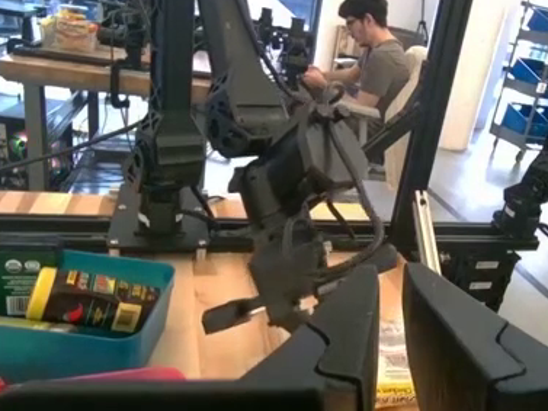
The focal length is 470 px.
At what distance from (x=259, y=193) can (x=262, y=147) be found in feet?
0.142

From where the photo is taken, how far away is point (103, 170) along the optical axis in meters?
2.859

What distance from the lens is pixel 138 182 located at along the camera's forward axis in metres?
0.627

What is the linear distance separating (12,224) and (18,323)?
298 millimetres

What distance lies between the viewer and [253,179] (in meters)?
0.429

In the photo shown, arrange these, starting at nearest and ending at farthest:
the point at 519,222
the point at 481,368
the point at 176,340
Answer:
1. the point at 481,368
2. the point at 176,340
3. the point at 519,222

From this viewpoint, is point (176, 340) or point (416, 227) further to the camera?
point (416, 227)

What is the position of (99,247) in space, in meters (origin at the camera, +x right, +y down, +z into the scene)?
(-0.224, 0.055, 0.662)

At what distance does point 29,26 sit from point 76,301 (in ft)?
13.218

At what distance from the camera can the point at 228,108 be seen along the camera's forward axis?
439 mm

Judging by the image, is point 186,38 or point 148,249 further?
point 148,249

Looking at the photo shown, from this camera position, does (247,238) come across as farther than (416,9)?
No

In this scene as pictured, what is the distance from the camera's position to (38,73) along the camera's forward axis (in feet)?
5.952

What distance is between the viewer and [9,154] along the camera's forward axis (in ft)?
8.350

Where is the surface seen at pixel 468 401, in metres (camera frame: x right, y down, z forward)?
(0.027, 0.027, 0.062)

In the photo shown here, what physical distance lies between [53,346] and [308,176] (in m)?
0.244

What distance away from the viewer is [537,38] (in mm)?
4038

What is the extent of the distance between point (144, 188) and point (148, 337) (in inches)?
9.33

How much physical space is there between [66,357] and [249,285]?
25.0 cm

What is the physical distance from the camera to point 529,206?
0.766 m

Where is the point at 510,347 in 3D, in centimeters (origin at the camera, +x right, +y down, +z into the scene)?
(3.3, 2.0, 6.2)

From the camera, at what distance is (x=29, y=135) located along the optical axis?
196.7cm

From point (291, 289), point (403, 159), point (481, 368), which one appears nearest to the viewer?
point (481, 368)
